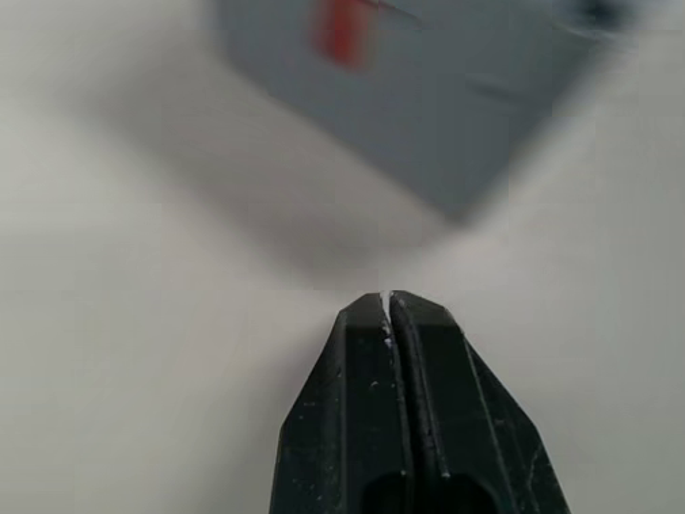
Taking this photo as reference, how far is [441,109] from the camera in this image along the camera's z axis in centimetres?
8.4

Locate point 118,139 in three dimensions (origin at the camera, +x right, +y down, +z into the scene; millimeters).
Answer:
(-47, -25, 112)

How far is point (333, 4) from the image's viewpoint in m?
0.084

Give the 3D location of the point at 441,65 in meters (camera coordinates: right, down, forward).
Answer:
(0.014, -0.028, 0.077)

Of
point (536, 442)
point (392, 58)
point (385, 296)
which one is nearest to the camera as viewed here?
point (536, 442)

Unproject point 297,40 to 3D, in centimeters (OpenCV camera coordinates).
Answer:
(-0.8, -3.9, 9.6)

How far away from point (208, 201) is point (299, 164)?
0.021m

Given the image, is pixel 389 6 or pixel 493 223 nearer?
pixel 389 6

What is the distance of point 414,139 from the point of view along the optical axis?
0.094 meters

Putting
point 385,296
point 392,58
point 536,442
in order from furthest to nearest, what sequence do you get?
point 385,296, point 392,58, point 536,442

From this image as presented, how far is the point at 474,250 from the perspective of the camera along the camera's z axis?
0.107m

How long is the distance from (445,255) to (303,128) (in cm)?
4.1

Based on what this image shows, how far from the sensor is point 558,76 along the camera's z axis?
0.065 meters

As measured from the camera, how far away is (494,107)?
0.077m

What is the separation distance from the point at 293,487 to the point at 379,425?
0.012m

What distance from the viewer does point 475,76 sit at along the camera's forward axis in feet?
0.245

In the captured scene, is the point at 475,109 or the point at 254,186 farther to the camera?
the point at 254,186

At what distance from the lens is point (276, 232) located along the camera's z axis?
109 mm

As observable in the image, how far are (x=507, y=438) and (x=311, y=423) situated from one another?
23 millimetres

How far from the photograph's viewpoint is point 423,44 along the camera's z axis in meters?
0.077

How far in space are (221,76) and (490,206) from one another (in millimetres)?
65

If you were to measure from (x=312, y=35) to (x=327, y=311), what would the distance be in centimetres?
5.0
